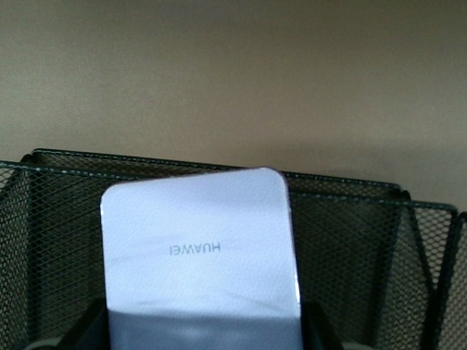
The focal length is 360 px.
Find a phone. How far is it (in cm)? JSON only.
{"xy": [197, 268], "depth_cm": 13.5}
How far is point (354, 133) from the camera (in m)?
0.23
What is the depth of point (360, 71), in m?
0.23
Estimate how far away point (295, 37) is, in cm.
22.6
